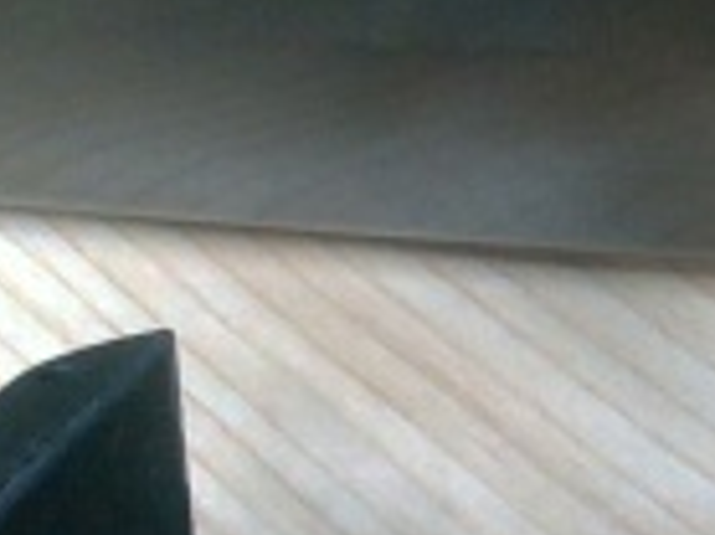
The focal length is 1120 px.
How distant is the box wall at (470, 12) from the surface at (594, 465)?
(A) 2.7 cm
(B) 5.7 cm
B
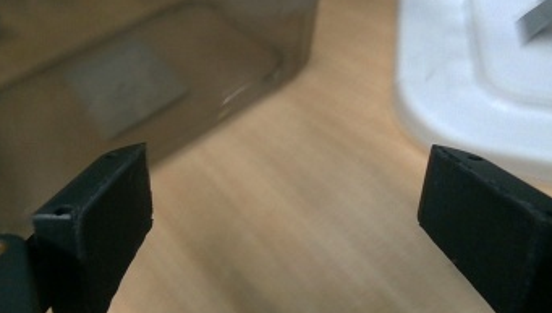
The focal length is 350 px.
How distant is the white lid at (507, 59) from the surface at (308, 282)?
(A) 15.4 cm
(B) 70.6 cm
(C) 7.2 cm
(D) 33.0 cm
A
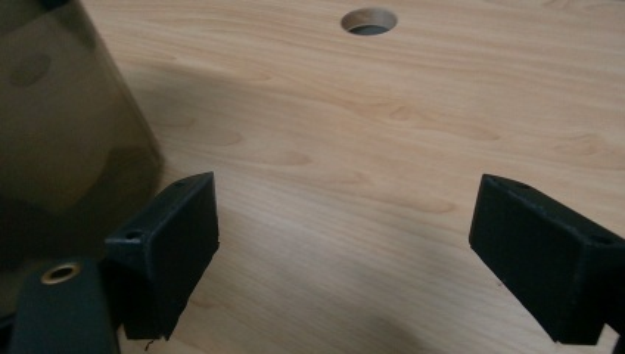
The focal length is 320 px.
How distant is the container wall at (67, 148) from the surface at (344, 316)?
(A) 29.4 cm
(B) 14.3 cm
B
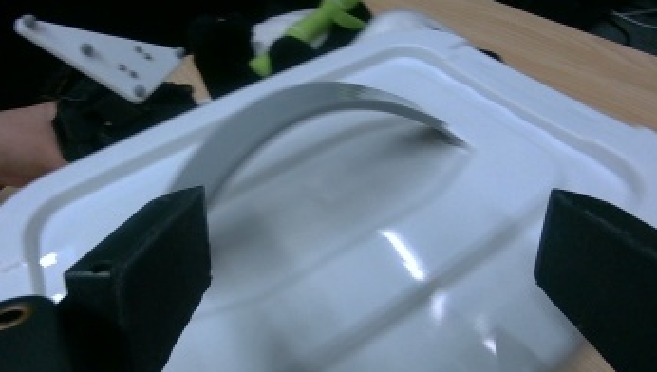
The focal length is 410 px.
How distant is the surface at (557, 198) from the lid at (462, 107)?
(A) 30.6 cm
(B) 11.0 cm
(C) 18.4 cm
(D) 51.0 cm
B
